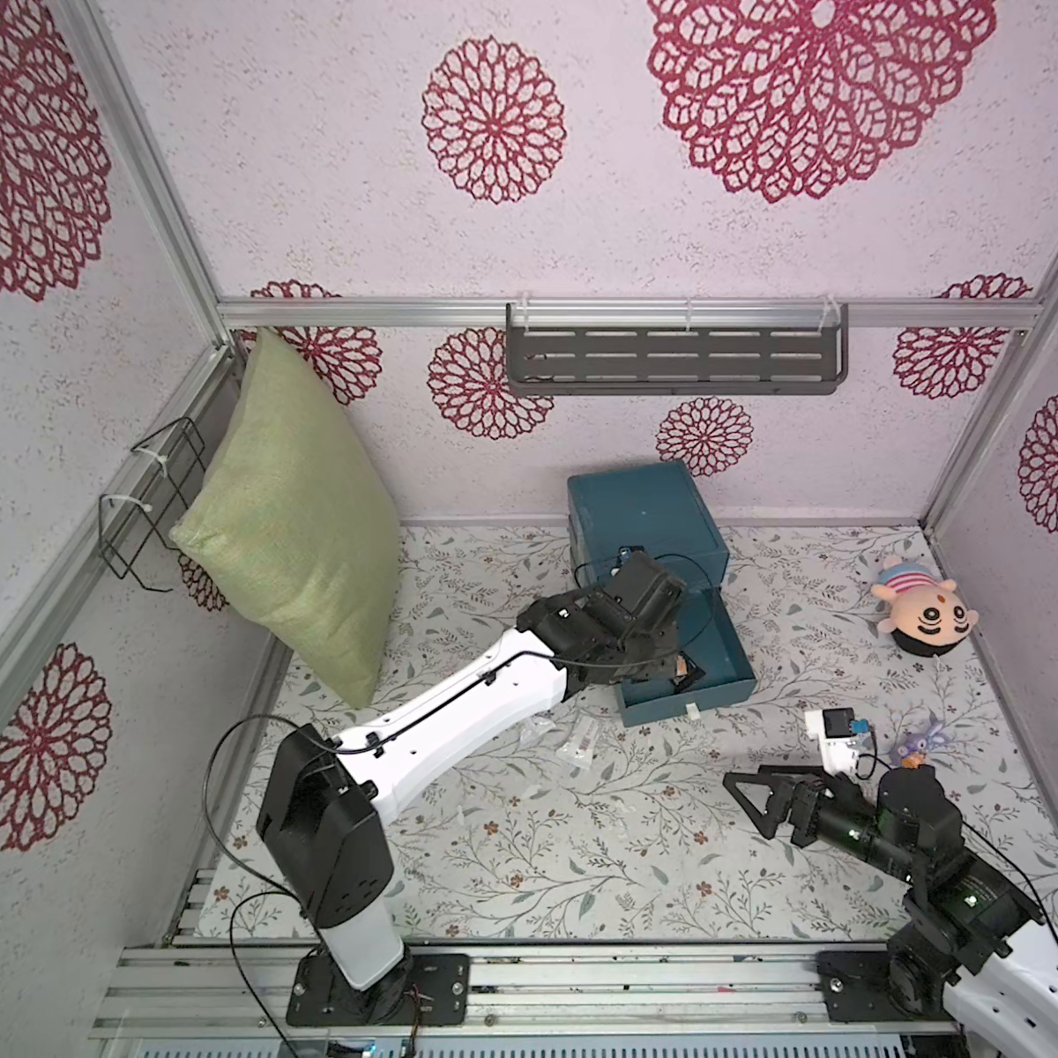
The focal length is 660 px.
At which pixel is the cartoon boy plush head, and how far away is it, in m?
(929, 617), 0.997 m
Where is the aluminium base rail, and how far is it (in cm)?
(763, 991), 76.6 cm
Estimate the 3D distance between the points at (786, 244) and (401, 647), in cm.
82.6
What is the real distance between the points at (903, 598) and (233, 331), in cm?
110.4
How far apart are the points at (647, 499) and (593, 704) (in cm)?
31.8
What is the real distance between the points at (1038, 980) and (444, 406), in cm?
103.5
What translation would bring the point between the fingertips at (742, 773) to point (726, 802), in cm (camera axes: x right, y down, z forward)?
0.9, 7.8, 13.4
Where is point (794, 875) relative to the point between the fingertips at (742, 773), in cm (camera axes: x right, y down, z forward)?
8.3, 15.0, 7.0
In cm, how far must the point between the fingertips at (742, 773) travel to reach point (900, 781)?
19.6
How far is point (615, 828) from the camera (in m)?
0.88
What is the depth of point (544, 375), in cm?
105.5
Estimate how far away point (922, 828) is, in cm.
58.9
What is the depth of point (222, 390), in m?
0.94
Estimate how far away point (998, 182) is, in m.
0.85
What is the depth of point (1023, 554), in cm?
104.0
